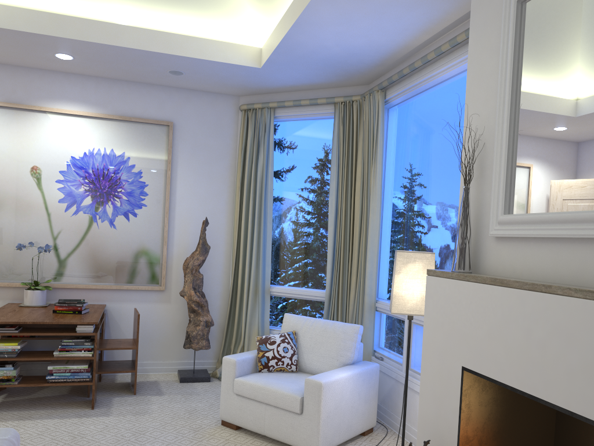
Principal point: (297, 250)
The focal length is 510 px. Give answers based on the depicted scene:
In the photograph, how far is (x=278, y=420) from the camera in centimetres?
303

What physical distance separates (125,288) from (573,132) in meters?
3.68

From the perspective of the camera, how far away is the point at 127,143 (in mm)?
4363

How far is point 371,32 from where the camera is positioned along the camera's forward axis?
3086 mm

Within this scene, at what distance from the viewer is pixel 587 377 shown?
142 cm

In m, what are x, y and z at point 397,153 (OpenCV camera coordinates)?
(0.73, -0.71, 3.75)

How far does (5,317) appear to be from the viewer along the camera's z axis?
348 centimetres

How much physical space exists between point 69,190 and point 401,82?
2.77m

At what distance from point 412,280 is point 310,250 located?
1.90 metres

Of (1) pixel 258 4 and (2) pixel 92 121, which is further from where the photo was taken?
(2) pixel 92 121

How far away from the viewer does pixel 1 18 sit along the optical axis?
131 inches

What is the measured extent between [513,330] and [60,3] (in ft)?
11.6

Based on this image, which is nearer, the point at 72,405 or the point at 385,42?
the point at 385,42

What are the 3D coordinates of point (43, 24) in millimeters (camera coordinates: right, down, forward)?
(-1684, -1498, 3408)

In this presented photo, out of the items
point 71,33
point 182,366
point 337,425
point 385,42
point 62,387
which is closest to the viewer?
point 337,425

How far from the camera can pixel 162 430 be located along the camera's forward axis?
320 centimetres

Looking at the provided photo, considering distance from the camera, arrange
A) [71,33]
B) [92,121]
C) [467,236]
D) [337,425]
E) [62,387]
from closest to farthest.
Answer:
[467,236] < [337,425] < [71,33] < [62,387] < [92,121]

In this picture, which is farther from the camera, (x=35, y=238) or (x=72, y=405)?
(x=35, y=238)

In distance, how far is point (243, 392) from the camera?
3192mm

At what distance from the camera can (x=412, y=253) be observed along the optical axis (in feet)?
8.41

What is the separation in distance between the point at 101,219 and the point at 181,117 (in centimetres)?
112

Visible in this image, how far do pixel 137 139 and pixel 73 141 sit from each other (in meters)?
0.50

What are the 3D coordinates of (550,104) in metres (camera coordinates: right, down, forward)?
(0.85, -0.49, 1.72)
